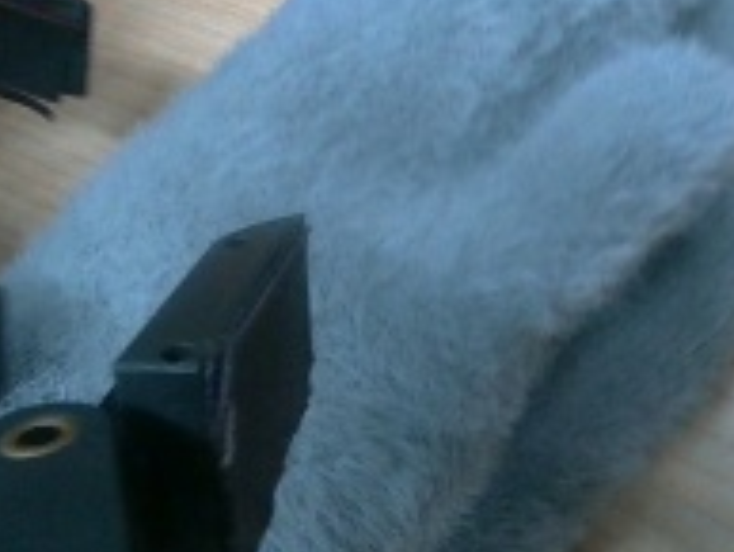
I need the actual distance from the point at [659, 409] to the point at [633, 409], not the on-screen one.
0.5 centimetres
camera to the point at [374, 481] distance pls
12.6 centimetres
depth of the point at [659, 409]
15.3 centimetres
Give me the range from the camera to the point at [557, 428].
15.6 centimetres
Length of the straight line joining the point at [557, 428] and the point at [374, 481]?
4.6 centimetres
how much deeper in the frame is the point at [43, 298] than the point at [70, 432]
8.1 centimetres
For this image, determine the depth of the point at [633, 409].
15.4 centimetres
